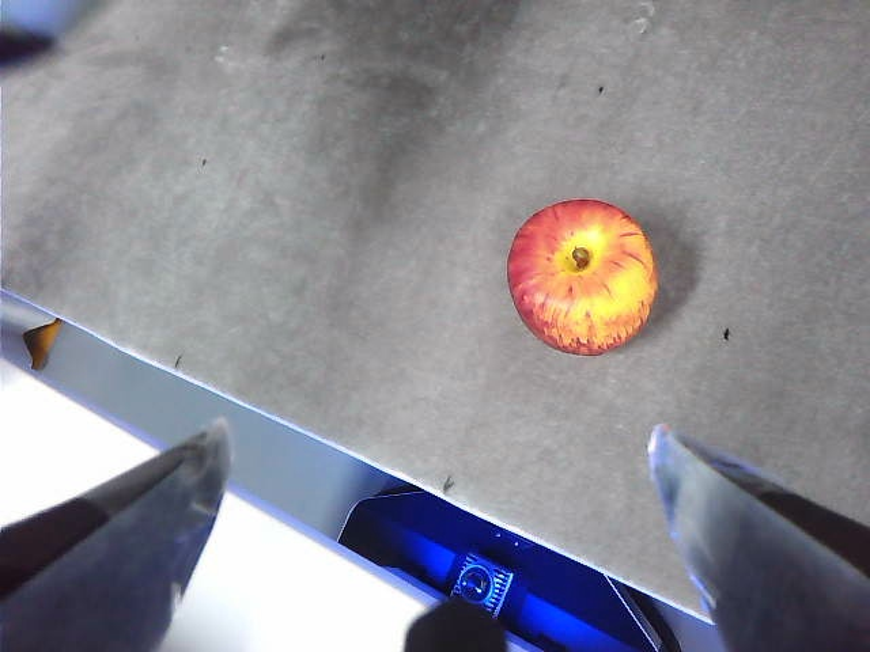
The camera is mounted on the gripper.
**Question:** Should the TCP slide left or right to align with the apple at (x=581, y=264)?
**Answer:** right

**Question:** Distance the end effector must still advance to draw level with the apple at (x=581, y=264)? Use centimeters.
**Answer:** roughly 16 cm

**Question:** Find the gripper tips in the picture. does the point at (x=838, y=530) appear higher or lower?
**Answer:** lower

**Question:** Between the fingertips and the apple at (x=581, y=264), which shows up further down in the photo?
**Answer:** the fingertips

